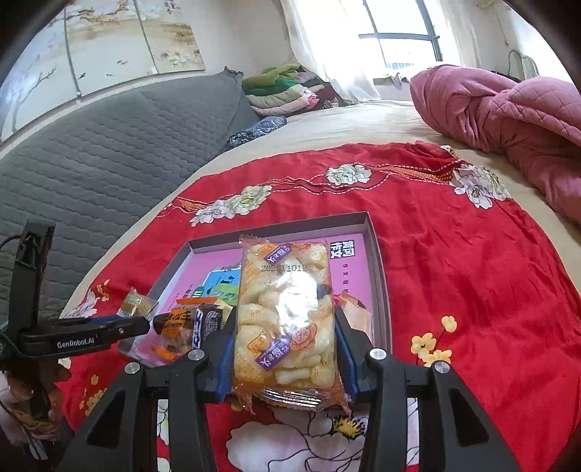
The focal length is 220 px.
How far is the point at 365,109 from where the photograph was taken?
108.5cm

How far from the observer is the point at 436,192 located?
29.6cm

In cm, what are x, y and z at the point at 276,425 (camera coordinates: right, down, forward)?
(-0.9, 13.6, 13.9)

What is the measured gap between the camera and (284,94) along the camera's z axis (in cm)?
145.4

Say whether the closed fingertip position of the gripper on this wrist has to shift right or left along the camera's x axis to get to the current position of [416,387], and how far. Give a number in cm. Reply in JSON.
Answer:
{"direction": "right", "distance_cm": 4.6}

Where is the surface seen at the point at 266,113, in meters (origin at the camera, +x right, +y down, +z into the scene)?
(-0.179, -1.160, 1.566)

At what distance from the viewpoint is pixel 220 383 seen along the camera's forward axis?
2.60 inches

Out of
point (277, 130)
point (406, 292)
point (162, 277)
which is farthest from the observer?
point (277, 130)

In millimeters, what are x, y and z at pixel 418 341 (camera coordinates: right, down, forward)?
(111, 74, 156)

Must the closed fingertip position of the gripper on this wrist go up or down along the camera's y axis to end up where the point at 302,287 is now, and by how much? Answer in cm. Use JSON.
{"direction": "up", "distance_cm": 2.1}

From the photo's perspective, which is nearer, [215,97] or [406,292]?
[406,292]

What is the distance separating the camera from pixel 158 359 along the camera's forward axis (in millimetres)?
199

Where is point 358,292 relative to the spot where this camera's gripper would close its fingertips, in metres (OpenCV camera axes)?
(0.070, 0.002, 0.087)

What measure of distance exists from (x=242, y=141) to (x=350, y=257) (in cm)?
112.2

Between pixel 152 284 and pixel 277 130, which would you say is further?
pixel 277 130

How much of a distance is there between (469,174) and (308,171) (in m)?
0.346

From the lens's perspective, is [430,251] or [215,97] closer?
[430,251]

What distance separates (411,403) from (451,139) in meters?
0.736

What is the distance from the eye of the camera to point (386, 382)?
2.30 inches

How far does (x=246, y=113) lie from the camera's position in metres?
1.431

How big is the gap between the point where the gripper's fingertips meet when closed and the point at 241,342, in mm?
47

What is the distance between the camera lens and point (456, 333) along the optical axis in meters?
0.147

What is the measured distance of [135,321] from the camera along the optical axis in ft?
0.555

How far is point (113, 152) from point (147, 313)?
0.785m

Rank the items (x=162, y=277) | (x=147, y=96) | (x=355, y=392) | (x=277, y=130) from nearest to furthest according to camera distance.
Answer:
(x=355, y=392)
(x=162, y=277)
(x=147, y=96)
(x=277, y=130)

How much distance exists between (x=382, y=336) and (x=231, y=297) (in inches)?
6.46

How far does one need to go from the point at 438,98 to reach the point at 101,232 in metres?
1.114
